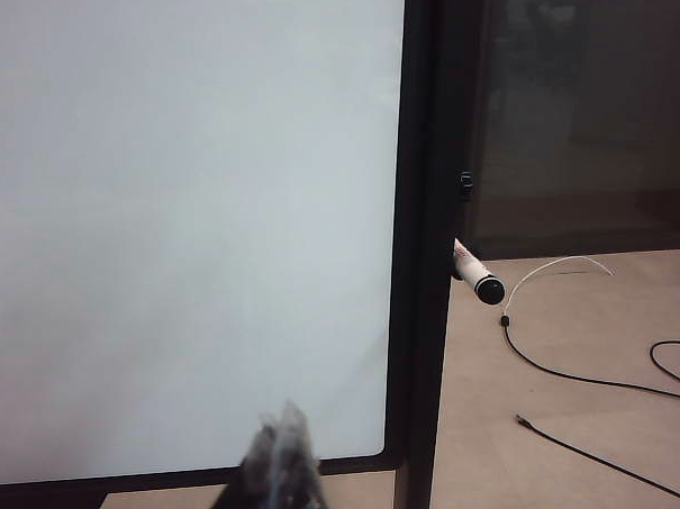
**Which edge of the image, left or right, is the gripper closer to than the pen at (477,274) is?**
Left.

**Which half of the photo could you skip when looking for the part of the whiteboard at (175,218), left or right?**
Right.

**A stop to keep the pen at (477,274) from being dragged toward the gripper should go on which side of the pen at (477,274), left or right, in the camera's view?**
Left.

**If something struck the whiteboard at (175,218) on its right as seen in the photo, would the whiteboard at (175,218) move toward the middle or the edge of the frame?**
The edge.

